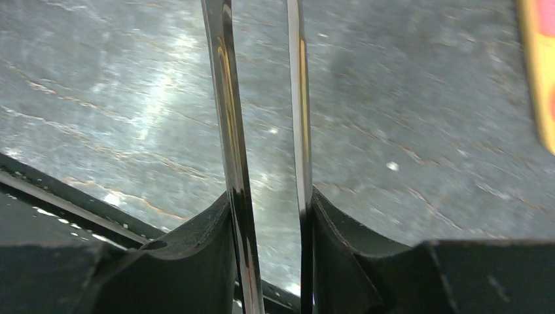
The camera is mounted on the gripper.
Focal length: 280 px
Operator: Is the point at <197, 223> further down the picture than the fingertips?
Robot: Yes.
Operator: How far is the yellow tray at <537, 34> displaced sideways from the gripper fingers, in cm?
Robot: Estimate: 17.4 centimetres right.
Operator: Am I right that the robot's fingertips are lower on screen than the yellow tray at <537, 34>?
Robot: Yes.
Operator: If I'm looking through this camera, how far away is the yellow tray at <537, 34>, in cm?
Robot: 18.4 centimetres, roughly.
